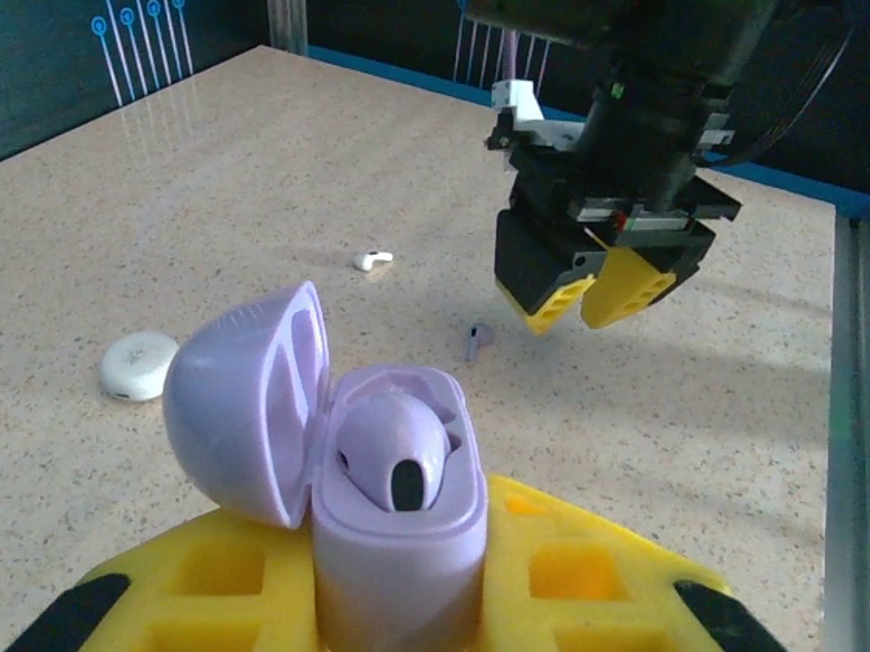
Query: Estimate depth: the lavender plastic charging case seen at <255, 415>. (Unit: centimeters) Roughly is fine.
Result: Somewhere near 6 centimeters.
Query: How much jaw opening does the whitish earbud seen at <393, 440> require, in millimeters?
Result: About 13 millimeters.
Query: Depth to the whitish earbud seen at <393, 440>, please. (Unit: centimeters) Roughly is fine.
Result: Roughly 7 centimeters from the viewpoint.
